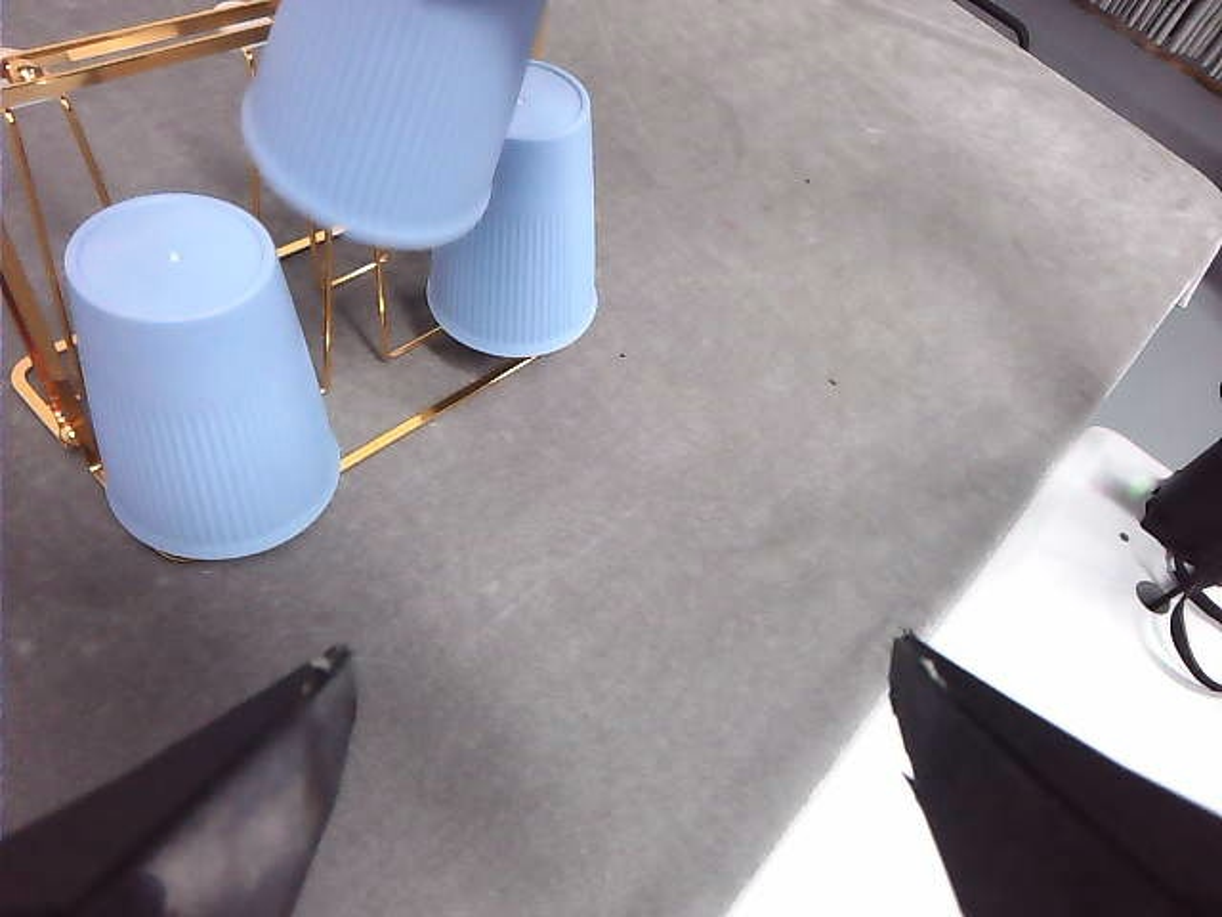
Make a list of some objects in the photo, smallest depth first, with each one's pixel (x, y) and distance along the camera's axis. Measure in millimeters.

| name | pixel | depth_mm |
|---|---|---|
| light blue plastic cup | [382, 121] | 228 |
| light blue plastic cup | [216, 440] | 282 |
| gold wire rack | [48, 379] | 325 |
| light blue plastic cup | [522, 283] | 380 |

